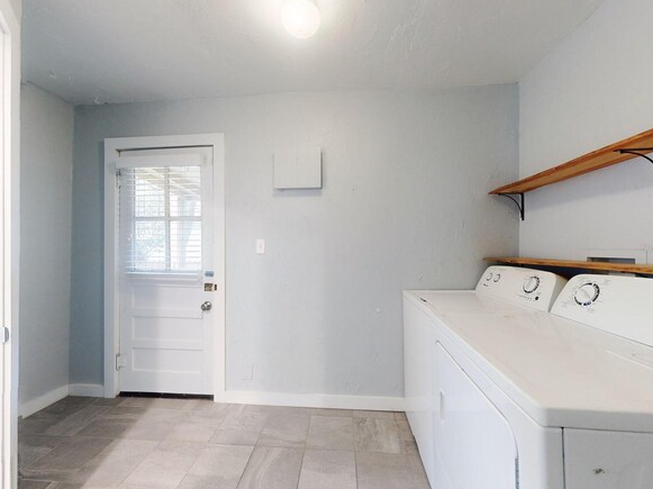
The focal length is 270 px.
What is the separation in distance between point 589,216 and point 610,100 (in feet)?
1.72

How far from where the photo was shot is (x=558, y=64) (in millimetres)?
1559

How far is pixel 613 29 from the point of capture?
124 centimetres

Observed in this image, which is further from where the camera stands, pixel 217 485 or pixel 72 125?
pixel 72 125

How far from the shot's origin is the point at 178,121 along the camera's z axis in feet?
6.86

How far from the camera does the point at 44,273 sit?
6.43ft

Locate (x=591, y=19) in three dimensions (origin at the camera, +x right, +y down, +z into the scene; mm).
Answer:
(1287, -1091, 1345)

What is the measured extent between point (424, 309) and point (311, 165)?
122 cm

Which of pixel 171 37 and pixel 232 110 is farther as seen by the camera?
pixel 232 110

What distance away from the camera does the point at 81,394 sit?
2.10 m

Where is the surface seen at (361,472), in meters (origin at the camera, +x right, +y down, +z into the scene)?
(0.18, 1.17, 1.38)

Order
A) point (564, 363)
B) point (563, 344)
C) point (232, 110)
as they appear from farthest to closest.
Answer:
point (232, 110)
point (563, 344)
point (564, 363)

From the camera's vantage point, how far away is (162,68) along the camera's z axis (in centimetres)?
173

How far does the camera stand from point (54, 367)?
6.65ft

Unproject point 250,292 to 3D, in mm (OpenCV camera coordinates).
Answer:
(-573, 362, 2032)

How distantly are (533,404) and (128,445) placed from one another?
6.76 feet

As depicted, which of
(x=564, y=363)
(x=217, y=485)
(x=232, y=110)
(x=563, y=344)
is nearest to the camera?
(x=564, y=363)

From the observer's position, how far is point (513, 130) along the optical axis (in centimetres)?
192

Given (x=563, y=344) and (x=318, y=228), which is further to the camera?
(x=318, y=228)

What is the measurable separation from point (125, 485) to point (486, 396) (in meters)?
1.70

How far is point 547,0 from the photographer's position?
1276mm

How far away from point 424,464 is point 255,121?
2.38m

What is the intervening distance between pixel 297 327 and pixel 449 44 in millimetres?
2002
